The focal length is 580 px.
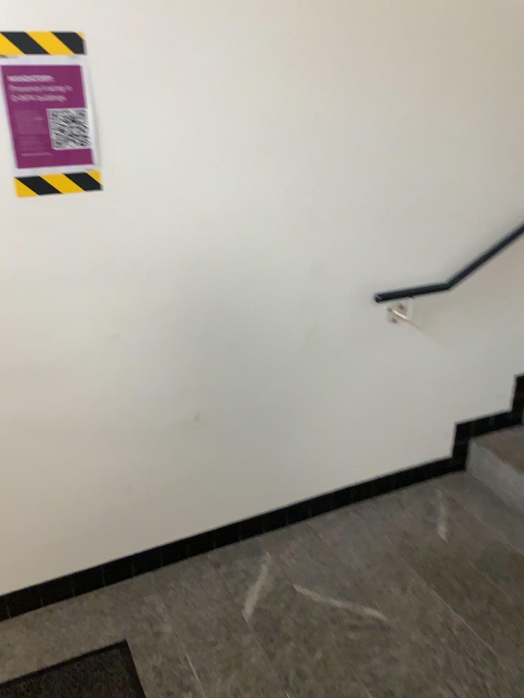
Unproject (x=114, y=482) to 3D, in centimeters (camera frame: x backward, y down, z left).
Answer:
(-185, 45, 46)

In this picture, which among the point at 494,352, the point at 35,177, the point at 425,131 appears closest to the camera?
the point at 35,177

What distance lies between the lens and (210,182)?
5.44ft

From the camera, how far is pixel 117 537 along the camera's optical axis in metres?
1.91

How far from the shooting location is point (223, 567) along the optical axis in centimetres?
201

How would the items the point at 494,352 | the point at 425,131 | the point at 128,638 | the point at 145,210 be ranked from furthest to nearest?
the point at 494,352
the point at 425,131
the point at 128,638
the point at 145,210

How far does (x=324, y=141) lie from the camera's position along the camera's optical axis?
1773mm

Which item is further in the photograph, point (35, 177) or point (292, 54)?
point (292, 54)

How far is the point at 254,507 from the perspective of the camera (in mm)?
2137

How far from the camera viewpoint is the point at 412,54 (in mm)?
1804

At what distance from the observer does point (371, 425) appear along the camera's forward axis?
2.27 metres

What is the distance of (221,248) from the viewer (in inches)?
68.5

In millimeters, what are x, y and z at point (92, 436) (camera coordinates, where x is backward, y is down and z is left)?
(-1758, 287, 507)

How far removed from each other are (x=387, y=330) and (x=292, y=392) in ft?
1.41

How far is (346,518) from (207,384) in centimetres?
83

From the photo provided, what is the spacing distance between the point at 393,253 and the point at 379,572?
1099 mm

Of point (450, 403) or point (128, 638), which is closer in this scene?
point (128, 638)

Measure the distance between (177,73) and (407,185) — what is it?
0.85 m

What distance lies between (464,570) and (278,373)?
925 millimetres

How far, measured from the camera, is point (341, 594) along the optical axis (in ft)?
6.23

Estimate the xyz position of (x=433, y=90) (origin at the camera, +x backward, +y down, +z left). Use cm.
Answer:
(-188, -81, -56)

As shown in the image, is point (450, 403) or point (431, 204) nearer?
point (431, 204)

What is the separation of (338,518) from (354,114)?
1.46m
